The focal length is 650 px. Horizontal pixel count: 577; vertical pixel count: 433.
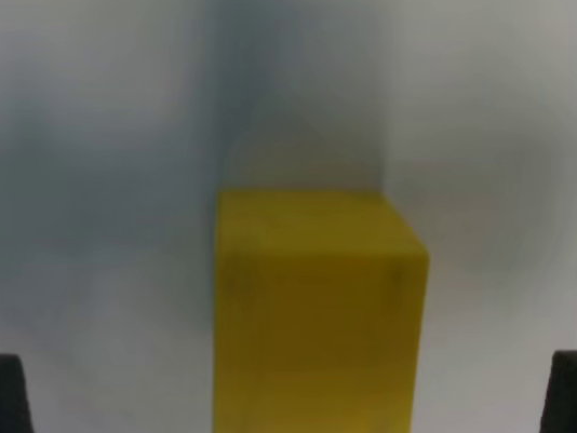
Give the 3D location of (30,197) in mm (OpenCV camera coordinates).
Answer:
(-64, -5, 162)

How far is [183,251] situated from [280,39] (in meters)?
0.059

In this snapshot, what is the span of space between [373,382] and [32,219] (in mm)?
92

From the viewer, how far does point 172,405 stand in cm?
18.2

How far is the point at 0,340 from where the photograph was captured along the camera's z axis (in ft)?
0.563

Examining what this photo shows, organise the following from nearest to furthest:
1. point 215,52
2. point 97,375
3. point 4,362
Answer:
point 4,362 → point 215,52 → point 97,375

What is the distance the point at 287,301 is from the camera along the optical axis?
5.16 inches

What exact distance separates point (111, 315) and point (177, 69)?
0.218 feet

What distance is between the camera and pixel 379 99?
163 mm

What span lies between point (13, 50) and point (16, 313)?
6.6cm

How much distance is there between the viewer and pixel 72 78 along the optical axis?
15.5cm

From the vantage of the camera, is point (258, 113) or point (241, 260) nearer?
point (241, 260)

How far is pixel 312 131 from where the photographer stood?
0.164 meters

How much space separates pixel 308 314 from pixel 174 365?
0.201 feet

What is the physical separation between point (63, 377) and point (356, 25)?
0.119 meters

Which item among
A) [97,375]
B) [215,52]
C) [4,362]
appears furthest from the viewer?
[97,375]

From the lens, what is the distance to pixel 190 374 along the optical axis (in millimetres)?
179

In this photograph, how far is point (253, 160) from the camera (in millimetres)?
165

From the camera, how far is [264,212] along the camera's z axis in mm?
152

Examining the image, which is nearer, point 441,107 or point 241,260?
point 241,260

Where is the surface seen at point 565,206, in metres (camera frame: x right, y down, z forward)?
(0.073, -0.003, 0.176)

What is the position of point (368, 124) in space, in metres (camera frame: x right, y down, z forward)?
(0.020, -0.023, 0.165)
